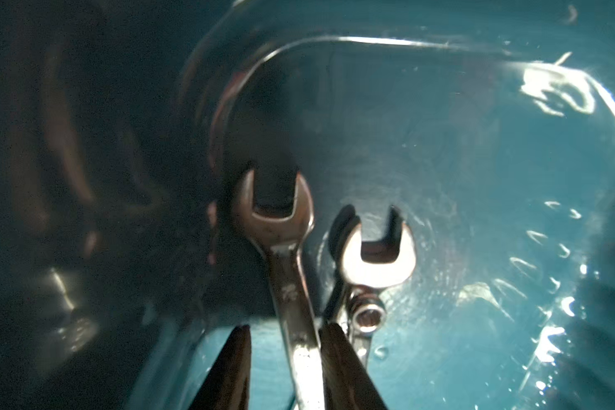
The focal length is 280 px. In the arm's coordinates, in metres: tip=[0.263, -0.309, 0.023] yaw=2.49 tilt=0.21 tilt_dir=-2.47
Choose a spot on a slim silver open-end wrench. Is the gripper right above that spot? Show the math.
Slim silver open-end wrench: pixel (276, 235)
Spot straight below the gripper: (286, 329)
Gap right in the image ≈ -0.003 m
Gap up in the image ≈ 0.033 m
Image right, in the arm's axes = (cos(yaw), sin(yaw)) = (cos(2.49), sin(2.49)) = (-0.795, 0.606)
Image up, in the arm's axes = (-sin(yaw), cos(yaw)) = (-0.606, -0.795)
Move = gap right × image right + gap up × image up = -0.003 × (-0.795, 0.606) + 0.033 × (-0.606, -0.795) = (-0.018, -0.028) m
New position = tip + move = (0.263, -0.309) + (-0.018, -0.028) = (0.245, -0.337) m
Distance to move = √((-0.018)² + (-0.028)²) = 0.033 m
Lined up (within 0.02 m)? 0.033 ≥ 0.02, so no
